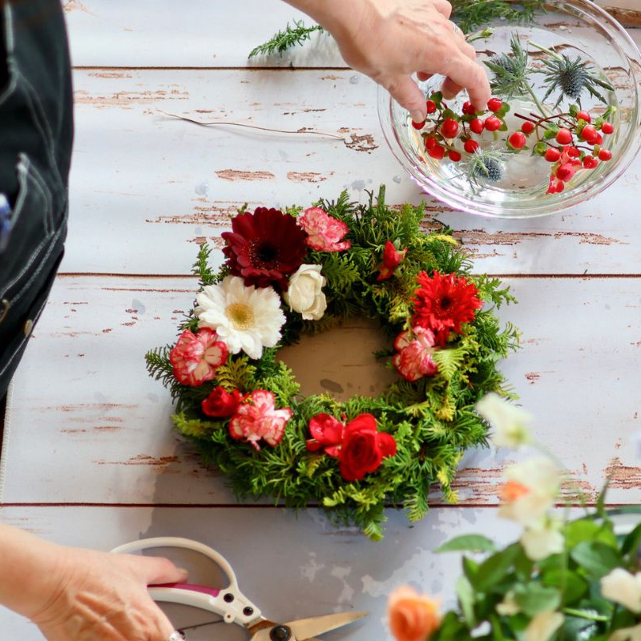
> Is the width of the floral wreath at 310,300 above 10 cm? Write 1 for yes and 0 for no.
1
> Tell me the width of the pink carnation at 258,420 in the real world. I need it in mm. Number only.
47
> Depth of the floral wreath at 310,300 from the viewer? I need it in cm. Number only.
92
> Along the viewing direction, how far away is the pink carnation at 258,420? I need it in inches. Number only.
35
